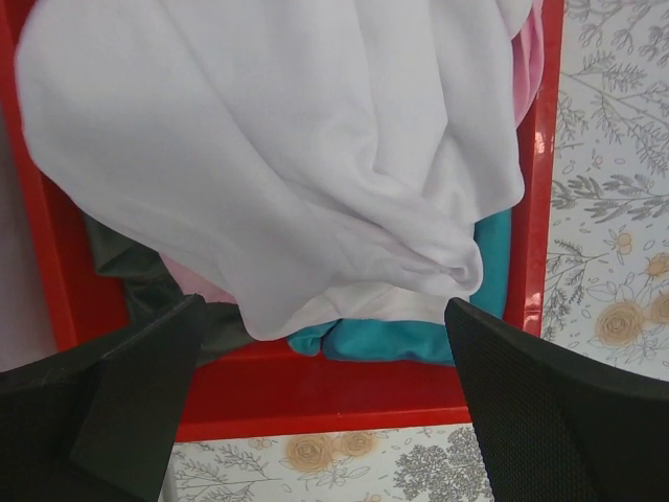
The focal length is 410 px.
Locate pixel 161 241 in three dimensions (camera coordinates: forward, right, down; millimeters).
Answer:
(190, -77, -6)

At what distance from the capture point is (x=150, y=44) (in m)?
0.161

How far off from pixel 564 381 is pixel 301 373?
245 mm

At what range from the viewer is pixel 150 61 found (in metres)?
0.161

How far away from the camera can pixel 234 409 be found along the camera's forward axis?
26.7 centimetres

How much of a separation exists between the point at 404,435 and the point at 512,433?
28.3cm

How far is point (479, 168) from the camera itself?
0.210m

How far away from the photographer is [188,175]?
0.174 metres

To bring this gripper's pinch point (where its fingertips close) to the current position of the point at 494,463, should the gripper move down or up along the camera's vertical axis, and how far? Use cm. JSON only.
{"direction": "down", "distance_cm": 3.6}

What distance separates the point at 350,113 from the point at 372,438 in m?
0.288

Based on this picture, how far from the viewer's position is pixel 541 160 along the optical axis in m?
0.225

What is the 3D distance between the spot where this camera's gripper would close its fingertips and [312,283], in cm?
3.4

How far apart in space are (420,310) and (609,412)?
0.213m

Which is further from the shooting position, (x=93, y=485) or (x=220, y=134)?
(x=220, y=134)

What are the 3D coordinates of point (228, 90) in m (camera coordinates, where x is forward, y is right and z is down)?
(0.159, -0.038, -0.064)

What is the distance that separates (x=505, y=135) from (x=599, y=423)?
16.1 centimetres

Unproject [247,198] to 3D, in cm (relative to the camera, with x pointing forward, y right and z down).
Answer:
(17.3, -3.3, -2.4)

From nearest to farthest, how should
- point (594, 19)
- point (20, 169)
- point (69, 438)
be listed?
1. point (69, 438)
2. point (20, 169)
3. point (594, 19)

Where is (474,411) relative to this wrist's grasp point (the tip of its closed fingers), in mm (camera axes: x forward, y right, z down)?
(-31, 44, 28)

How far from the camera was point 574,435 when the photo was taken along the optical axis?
0.071m

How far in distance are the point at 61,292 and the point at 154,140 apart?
12.2 cm

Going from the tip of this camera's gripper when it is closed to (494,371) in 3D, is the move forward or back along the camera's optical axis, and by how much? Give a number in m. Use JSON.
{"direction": "back", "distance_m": 0.046}

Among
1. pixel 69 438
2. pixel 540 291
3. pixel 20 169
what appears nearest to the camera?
pixel 69 438

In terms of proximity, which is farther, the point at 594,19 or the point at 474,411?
the point at 594,19

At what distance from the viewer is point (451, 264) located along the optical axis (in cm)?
18.9

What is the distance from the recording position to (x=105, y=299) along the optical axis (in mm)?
265
